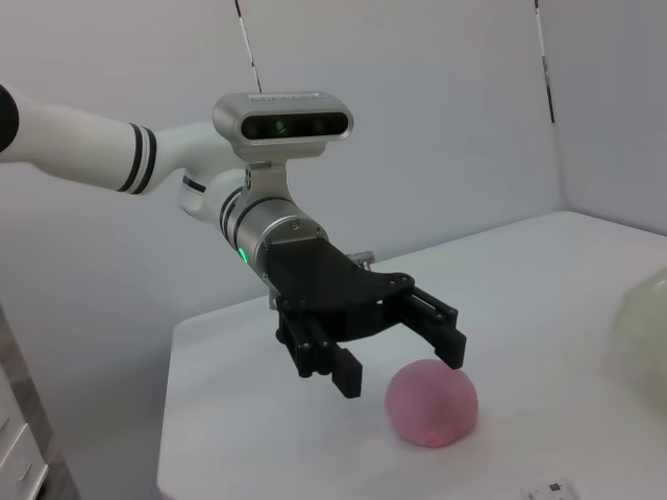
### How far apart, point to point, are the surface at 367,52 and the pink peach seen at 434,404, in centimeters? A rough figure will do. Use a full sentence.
The real-world distance between the surface at 367,52 and the pink peach seen at 434,404 is approximately 55 centimeters.

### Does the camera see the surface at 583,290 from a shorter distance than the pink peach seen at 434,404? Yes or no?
No

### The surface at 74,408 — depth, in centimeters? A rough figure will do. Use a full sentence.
The surface at 74,408 lies at roughly 88 centimeters from the camera.

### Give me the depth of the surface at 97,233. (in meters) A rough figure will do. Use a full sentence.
Along the camera's viewing axis, the surface at 97,233 is 0.82 meters out.

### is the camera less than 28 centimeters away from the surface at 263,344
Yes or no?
No

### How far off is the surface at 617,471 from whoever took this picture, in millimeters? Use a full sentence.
The depth of the surface at 617,471 is 384 millimeters.

